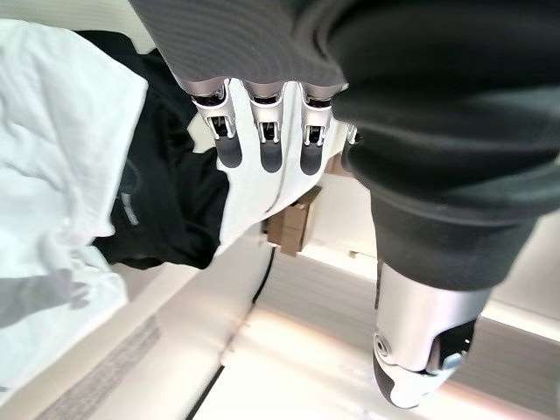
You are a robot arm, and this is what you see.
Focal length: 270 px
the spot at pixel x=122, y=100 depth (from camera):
0.23 m
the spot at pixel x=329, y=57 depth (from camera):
0.06 m
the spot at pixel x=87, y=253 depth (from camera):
0.28 m
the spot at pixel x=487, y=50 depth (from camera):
0.04 m
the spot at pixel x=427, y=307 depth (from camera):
0.07 m
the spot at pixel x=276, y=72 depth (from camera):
0.08 m
